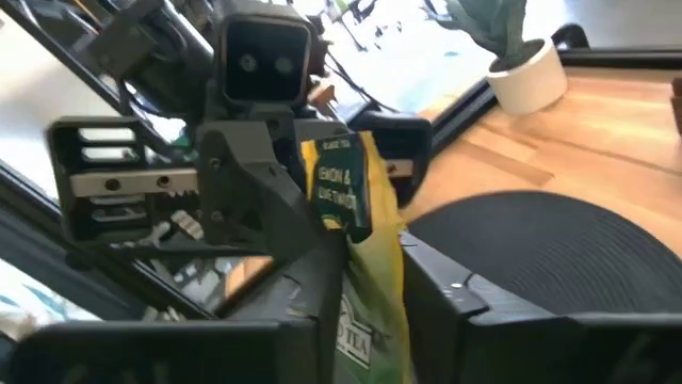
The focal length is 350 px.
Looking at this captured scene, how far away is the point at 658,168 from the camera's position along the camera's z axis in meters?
0.333

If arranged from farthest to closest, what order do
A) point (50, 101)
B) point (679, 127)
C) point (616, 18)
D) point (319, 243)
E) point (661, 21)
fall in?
point (50, 101) > point (616, 18) > point (661, 21) > point (679, 127) > point (319, 243)

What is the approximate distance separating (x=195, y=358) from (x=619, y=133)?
492 mm

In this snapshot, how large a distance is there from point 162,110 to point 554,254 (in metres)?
0.361

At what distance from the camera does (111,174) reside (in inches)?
5.78

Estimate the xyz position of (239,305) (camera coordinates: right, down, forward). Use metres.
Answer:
(-0.175, 0.204, 0.607)

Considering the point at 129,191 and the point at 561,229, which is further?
the point at 561,229

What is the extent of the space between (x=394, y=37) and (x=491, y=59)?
3.587 m

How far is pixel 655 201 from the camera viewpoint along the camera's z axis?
12.29 inches

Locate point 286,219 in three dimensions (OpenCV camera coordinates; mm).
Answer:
(-19, 11, 124)

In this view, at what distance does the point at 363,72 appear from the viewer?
3378 millimetres

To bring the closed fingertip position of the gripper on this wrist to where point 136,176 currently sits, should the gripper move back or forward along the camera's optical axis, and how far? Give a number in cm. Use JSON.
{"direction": "forward", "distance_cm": 4.1}

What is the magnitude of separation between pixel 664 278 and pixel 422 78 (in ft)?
9.582

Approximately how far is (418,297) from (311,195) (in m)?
0.054

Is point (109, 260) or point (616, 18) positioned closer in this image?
point (109, 260)

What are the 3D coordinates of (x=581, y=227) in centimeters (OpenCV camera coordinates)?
(23.8, 3.8, 33.7)

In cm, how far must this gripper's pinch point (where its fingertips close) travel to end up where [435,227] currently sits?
37.7

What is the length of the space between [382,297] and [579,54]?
0.592m

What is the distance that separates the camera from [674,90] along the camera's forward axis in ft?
1.042

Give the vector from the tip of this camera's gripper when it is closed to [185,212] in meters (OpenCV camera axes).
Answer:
(-0.086, -0.007, 0.061)

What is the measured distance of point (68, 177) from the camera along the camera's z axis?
0.456 feet

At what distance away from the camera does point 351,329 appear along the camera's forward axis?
102mm

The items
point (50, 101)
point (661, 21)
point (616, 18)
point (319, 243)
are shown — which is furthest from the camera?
point (50, 101)

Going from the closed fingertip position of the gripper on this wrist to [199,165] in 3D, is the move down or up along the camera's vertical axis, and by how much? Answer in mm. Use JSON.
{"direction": "up", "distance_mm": 28}

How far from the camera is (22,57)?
2.904m

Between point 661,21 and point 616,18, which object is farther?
point 616,18

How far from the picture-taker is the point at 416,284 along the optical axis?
0.278 ft
